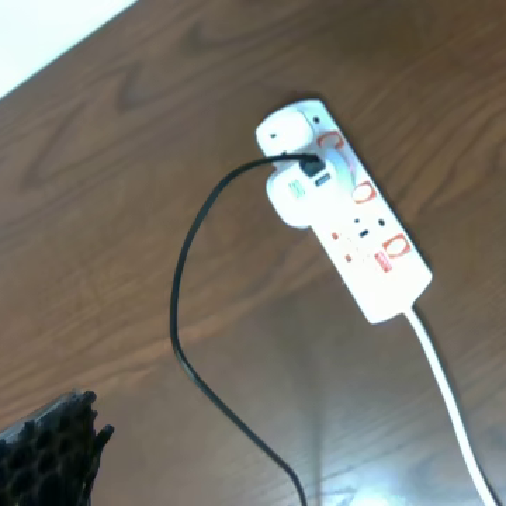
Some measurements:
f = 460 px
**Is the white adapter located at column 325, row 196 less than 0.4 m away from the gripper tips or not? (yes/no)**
yes

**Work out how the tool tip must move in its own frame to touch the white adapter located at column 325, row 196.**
right 0.015 m; down 0.041 m; forward 0.281 m

